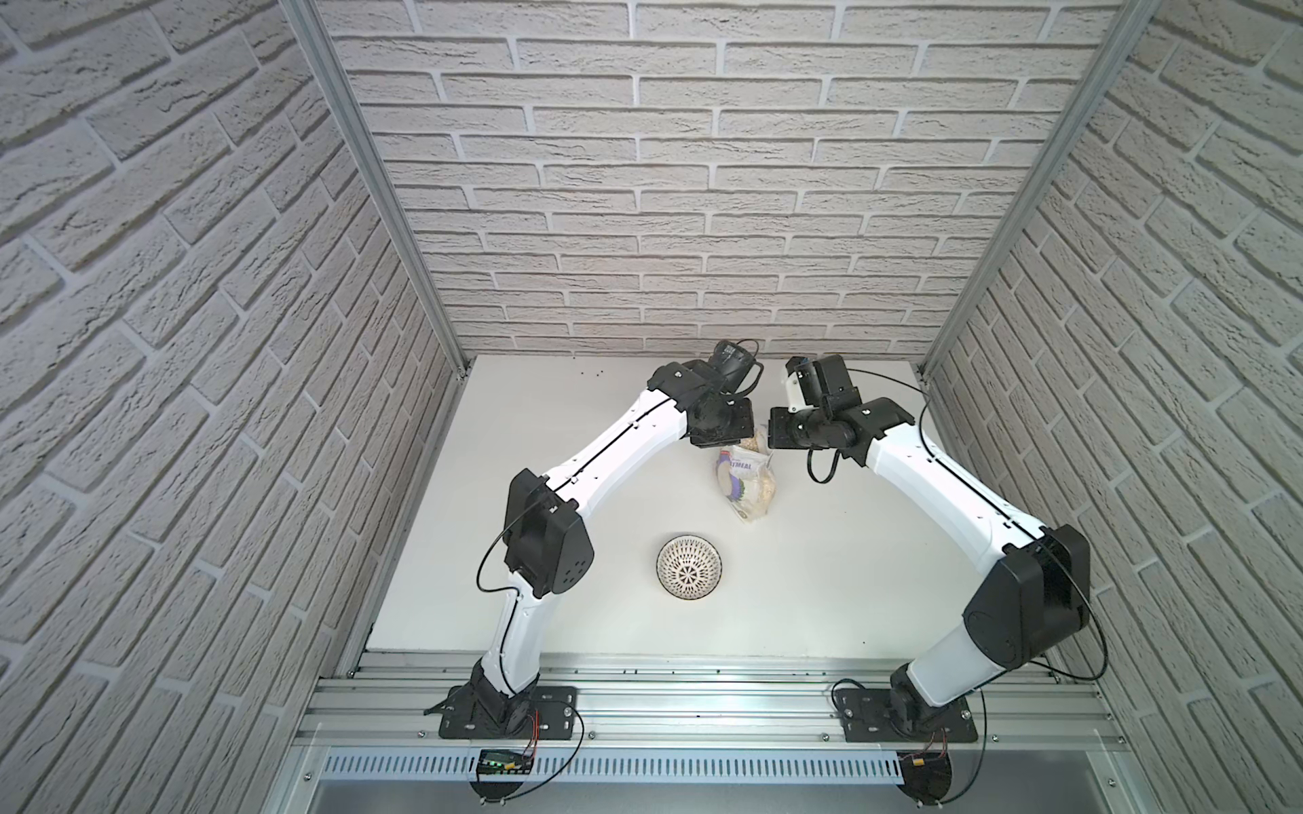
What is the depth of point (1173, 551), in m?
0.66
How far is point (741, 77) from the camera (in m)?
0.78
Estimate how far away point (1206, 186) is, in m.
0.61
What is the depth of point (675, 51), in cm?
75.1
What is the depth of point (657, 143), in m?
0.85
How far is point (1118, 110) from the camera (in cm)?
74.6
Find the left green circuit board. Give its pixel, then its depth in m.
(490, 762), 0.733 m
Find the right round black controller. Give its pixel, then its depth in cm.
(927, 774), 70.2 cm
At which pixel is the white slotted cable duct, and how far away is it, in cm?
(456, 766), 71.0 cm
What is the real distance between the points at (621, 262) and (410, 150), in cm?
42.1
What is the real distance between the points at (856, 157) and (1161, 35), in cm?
40.5
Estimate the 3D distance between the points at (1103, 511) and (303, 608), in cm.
123.0
